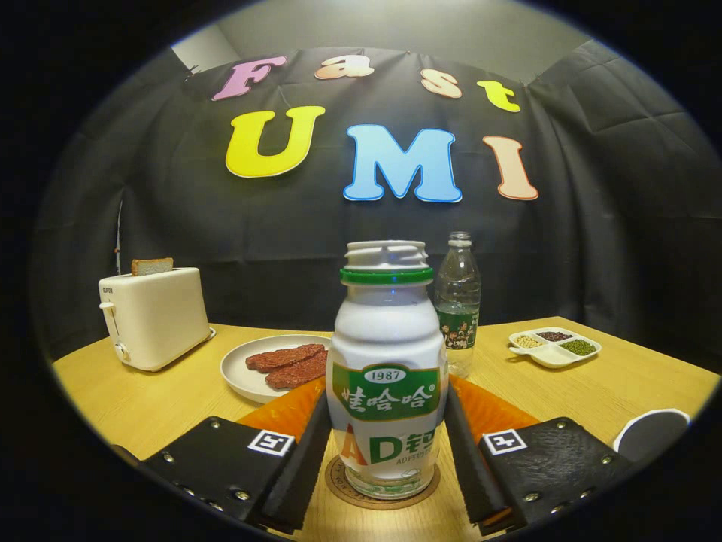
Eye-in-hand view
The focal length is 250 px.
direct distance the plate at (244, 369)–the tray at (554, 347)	0.45 metres
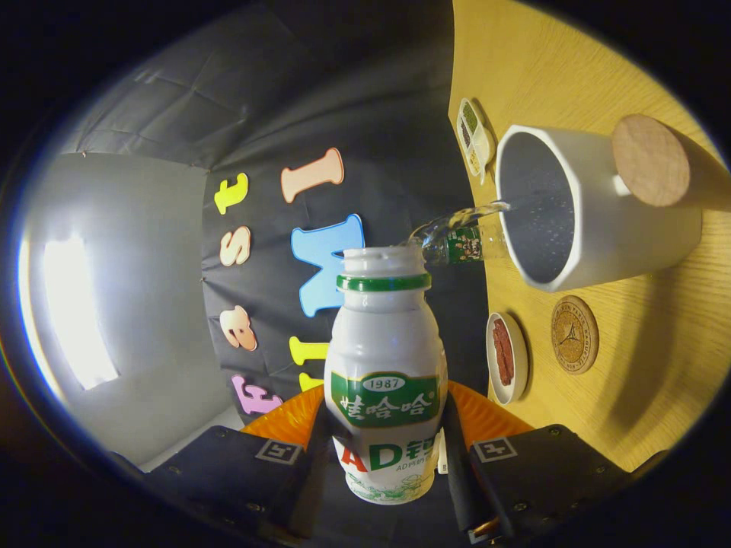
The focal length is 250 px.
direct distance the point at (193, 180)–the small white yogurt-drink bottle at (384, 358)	1.67 metres
